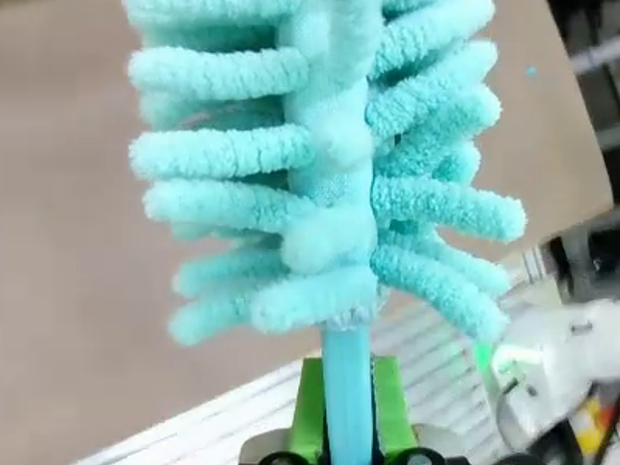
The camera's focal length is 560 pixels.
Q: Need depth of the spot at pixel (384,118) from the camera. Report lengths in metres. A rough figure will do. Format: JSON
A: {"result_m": 0.09}
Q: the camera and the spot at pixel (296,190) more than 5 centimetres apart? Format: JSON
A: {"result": true}
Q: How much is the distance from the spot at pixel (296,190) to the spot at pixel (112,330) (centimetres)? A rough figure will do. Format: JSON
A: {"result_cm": 42}
